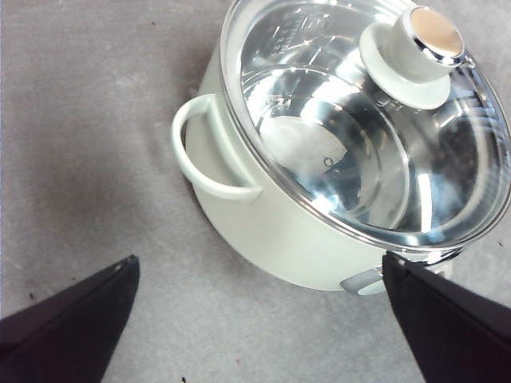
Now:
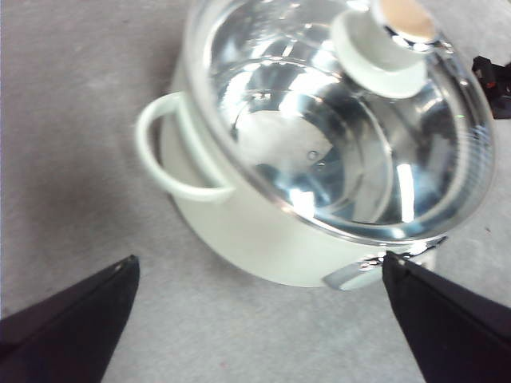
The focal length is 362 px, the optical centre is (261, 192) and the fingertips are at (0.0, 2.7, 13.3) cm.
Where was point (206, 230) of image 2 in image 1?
[228, 228]
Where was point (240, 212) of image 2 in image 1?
[265, 212]
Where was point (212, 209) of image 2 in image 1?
[238, 208]
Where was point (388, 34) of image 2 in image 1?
[418, 47]
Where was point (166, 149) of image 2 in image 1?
[191, 149]
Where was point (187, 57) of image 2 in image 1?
[222, 58]
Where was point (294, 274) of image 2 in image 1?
[313, 276]
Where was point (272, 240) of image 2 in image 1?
[295, 241]
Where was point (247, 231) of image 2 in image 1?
[271, 231]
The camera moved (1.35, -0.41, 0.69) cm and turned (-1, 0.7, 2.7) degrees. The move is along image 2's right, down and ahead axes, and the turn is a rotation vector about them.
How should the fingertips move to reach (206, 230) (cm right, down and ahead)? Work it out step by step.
In image 1: (228, 228)
Lens distortion: small
Corrected for the turn = (228, 228) rotated by (1, -0.7, -2.7) degrees = (225, 223)
Shift in x = 225 - 206 = 19 px
Pixels from centre = 225 - 261 = -36 px
Depth = (focal length * move right - pixels from centre * move ahead) / shift = (362 * 1.35 - (-36) * 0.69) / 19 = (488.7 - (-24.84)) / 19 = 513.54 / 19 = 27.0 cm
Right of the camera = (x - centre x) * depth / focal length = (206 - 261) * 27.0 / 362 = -4.1 cm
Down from the camera = (y - centre y) * depth / focal length = (230 - 192) * 27.0 / 362 = 2.8 cm
From the fingertips = (right, down, depth) - fingertips = (-4.1, 2.8, 27.0) - (0.0, 2.7, 13.3) = (-4.1, 0.1, 13.7) cm
Would closing now pinch that exact spot? no
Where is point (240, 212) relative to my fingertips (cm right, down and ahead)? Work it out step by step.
In image 1: (265, 212)
Lens distortion: small
Corrected for the turn = (265, 212) rotated by (1, -0.7, -2.7) degrees = (261, 206)
Shift in x = 261 - 240 = 21 px
Pixels from centre = 261 - 261 = 0 px
Depth = (focal length * move right - pixels from centre * move ahead) / shift = (362 * 1.35 - 0 * 0.69) / 21 = (488.7 - 0) / 21 = 488.7 / 21 = 23.3 cm
Right of the camera = (x - centre x) * depth / focal length = (240 - 261) * 23.3 / 362 = -1.4 cm
Down from the camera = (y - centre y) * depth / focal length = (212 - 192) * 23.3 / 362 = 1.3 cm
From the fingertips = (right, down, depth) - fingertips = (-1.4, 1.3, 23.3) - (0.0, 2.7, 13.3) = (-1.4, -1.4, 10.0) cm
Would closing now pinch that exact spot? no
